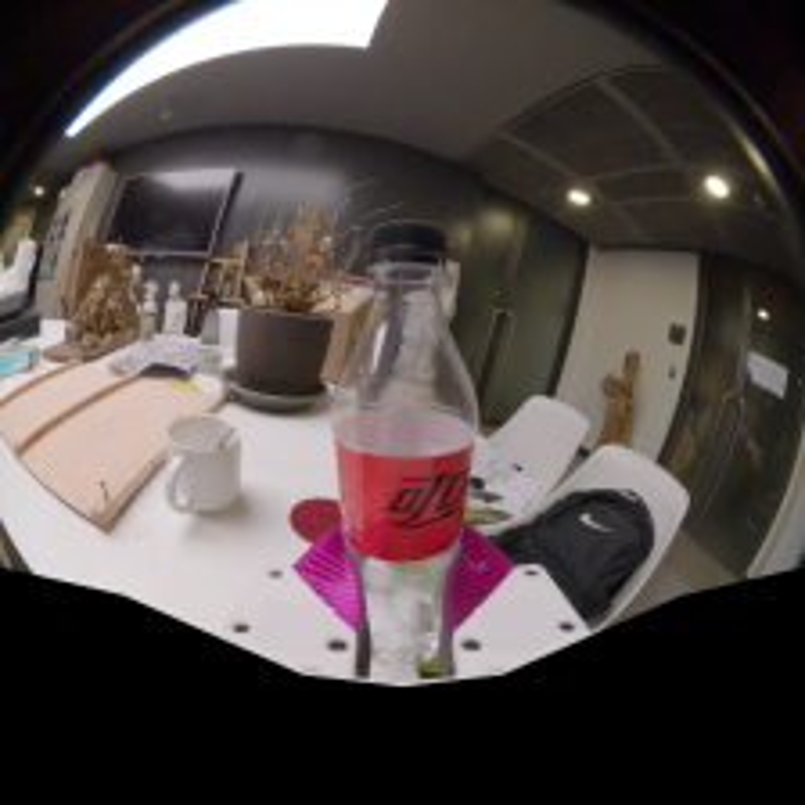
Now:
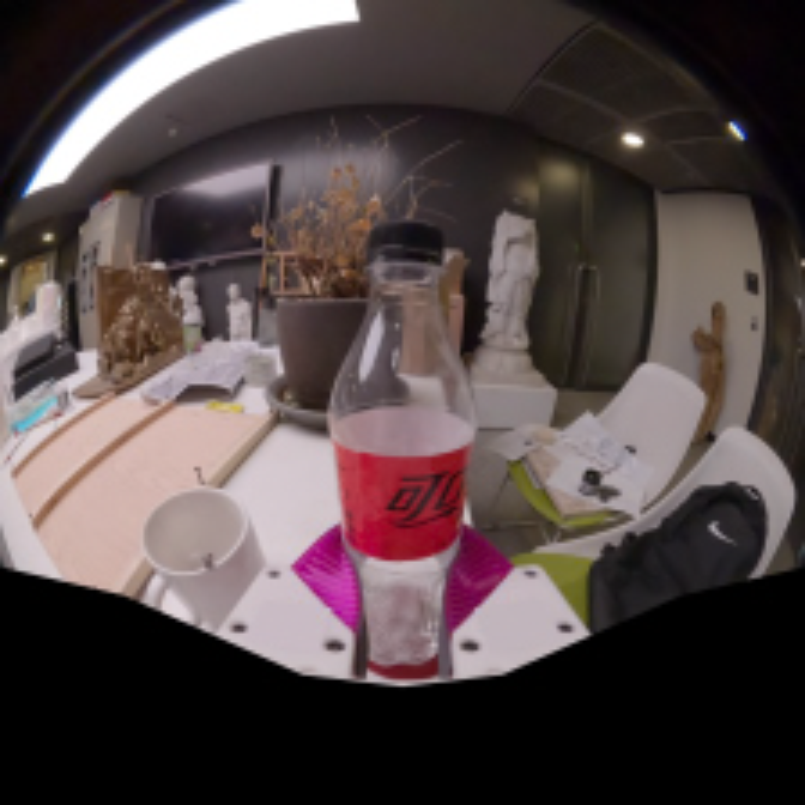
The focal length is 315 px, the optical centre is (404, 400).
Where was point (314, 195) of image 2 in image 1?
[267, 212]
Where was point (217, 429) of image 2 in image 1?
[179, 400]
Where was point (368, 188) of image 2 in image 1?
[315, 212]
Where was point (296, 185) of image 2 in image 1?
[253, 195]
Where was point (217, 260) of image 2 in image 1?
[165, 255]
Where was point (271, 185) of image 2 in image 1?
[231, 190]
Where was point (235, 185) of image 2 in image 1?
[200, 183]
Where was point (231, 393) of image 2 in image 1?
[188, 375]
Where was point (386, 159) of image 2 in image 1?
[337, 187]
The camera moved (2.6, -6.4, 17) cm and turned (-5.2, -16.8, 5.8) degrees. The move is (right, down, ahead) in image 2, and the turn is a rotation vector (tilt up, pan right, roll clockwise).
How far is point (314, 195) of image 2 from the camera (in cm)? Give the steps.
In image 1: (267, 212)
Lens distortion: too large to triangulate
Depth by eye ≈ 216.4 cm
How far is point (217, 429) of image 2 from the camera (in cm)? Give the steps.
In image 1: (179, 400)
Lens distortion: too large to triangulate
Depth by eye ≈ 46.4 cm
